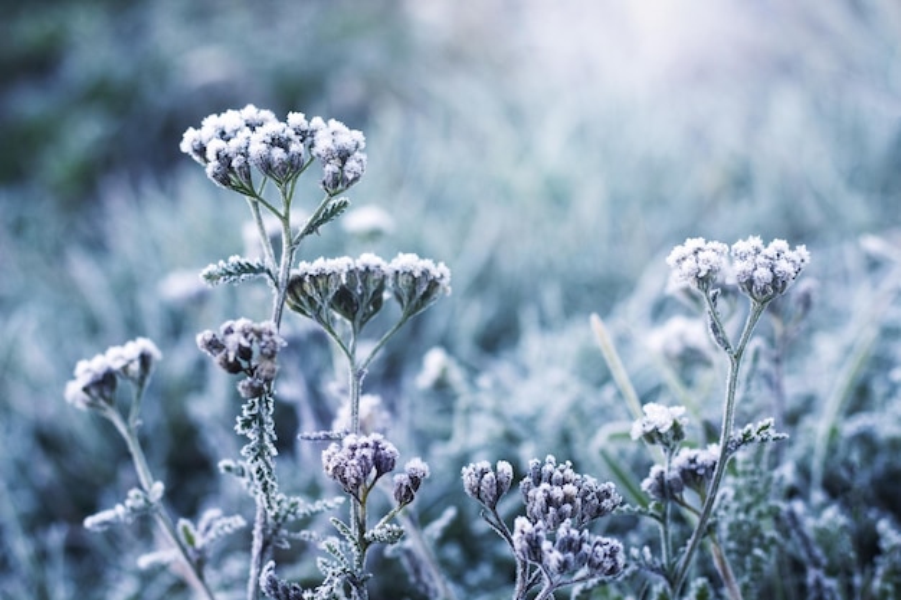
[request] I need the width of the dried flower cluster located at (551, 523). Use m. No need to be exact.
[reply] I'd put it at 0.04 m.
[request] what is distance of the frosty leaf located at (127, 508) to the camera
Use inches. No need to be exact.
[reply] It's 13 in away.
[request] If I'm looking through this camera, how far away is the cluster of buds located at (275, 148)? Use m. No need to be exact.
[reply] The camera is 0.29 m from the cluster of buds located at (275, 148).
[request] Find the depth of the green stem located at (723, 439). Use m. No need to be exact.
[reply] It's roughly 0.29 m from the lens.
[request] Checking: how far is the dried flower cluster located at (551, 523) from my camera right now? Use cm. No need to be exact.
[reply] It's about 29 cm away.
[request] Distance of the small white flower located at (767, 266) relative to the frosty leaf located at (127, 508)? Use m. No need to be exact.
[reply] Straight line: 0.16 m.
